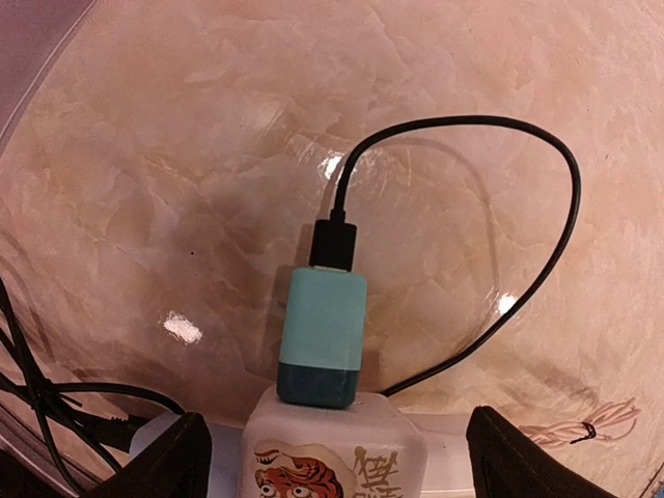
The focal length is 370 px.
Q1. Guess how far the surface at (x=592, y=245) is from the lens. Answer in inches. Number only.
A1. 7.0

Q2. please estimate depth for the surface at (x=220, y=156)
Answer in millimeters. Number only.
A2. 146

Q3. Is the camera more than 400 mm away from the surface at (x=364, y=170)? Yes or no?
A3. No.

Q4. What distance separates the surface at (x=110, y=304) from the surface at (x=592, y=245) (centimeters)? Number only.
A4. 25.8

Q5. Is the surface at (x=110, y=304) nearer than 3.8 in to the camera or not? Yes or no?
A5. No.

